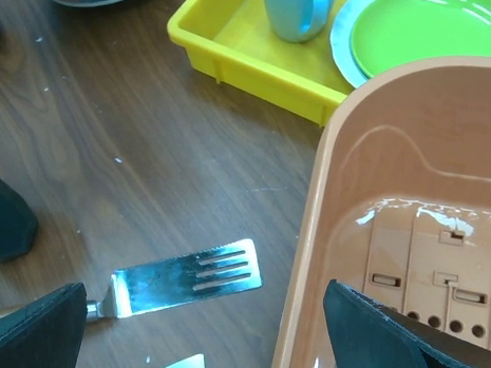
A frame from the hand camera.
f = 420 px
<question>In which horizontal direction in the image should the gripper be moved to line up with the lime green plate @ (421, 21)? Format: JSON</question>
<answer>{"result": "right"}</answer>
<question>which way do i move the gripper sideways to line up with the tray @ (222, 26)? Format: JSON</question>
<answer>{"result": "right"}</answer>
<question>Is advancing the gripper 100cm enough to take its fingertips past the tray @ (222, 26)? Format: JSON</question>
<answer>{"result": true}</answer>
